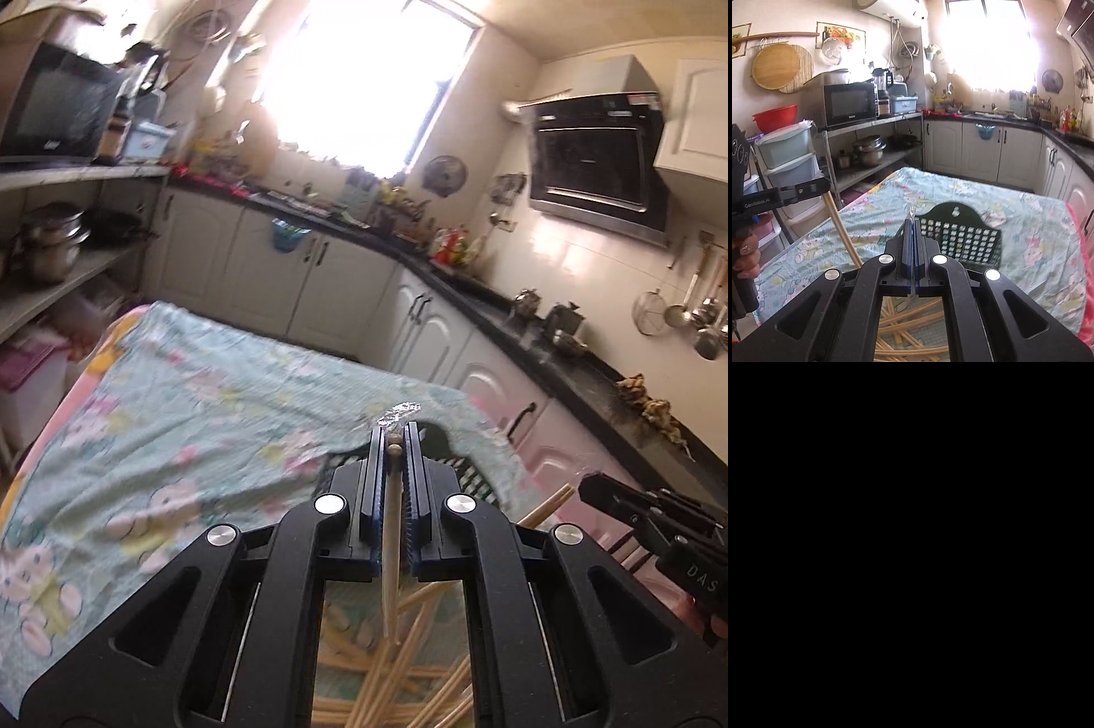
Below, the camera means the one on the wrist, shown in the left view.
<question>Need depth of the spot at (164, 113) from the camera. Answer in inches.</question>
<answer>The camera is 47.9 inches from the spot at (164, 113).</answer>
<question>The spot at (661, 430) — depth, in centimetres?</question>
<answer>It's 69.0 centimetres away.</answer>
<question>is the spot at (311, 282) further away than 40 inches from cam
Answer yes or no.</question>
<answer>yes</answer>
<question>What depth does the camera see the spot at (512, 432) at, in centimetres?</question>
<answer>That's 76.2 centimetres.</answer>
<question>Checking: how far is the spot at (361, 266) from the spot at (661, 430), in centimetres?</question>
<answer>Approximately 147.7 centimetres.</answer>
